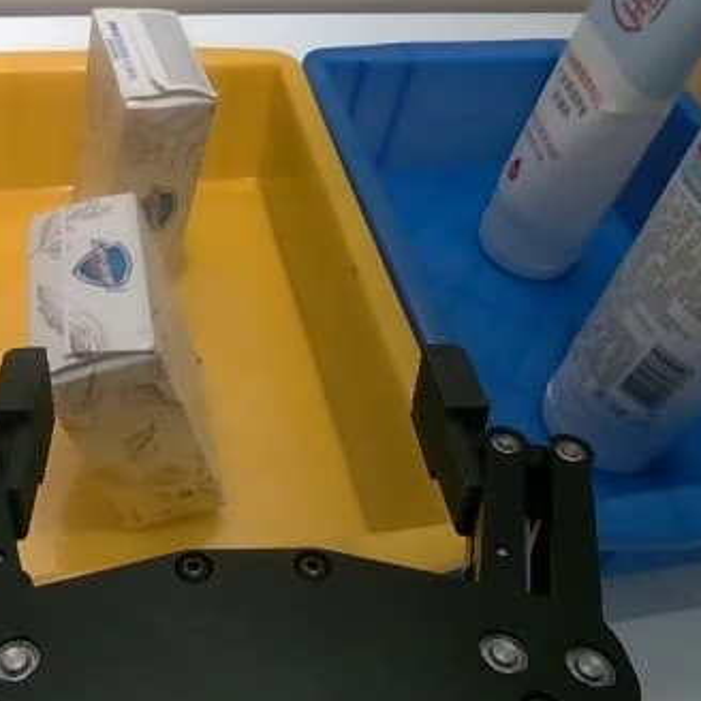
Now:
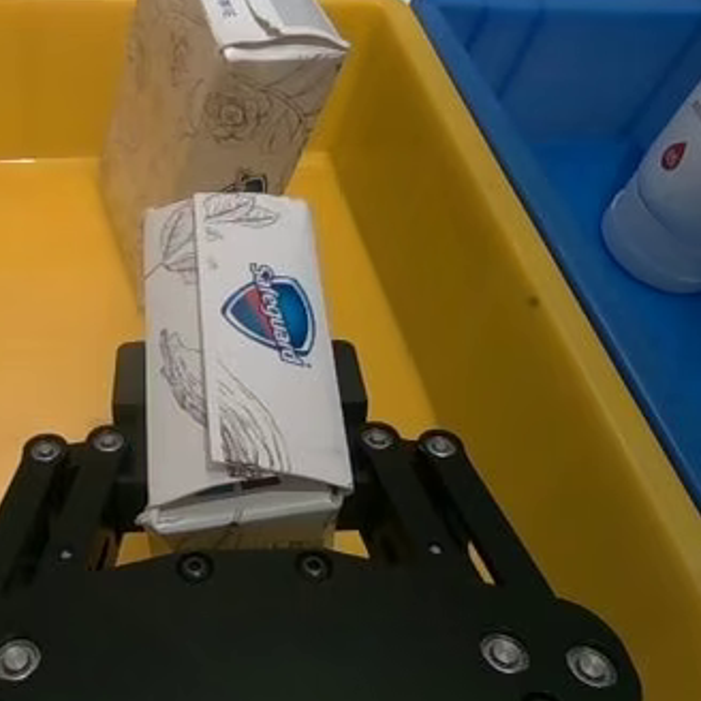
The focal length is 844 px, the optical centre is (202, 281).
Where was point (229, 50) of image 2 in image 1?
[130, 102]
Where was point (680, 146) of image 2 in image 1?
[518, 161]
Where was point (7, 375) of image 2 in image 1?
out of view
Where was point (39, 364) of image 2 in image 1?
[20, 333]
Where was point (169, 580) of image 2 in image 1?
on the gripper
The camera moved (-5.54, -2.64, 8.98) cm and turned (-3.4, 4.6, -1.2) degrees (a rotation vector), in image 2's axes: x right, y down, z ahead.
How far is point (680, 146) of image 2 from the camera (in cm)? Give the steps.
In image 1: (518, 161)
Lens distortion: small
With the camera's turn undone = (518, 161) rotated by (3.4, -4.6, 1.2) degrees = (448, 119)
Disparity in x = 448 − 680 = -232 px
Pixels from centre = 448 − 202 = 246 px
Depth = (focal length × move right − pixels from centre × move ahead) / disparity = (844 × (-5.54) − 246 × 8.98) / (-232) = (-4675.76 − 2209.08) / (-232) = -6884.84 / (-232) = 29.7 cm
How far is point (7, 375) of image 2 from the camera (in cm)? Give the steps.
In image 1: out of view, so can't triangulate
Depth by eye ≈ 25.3 cm
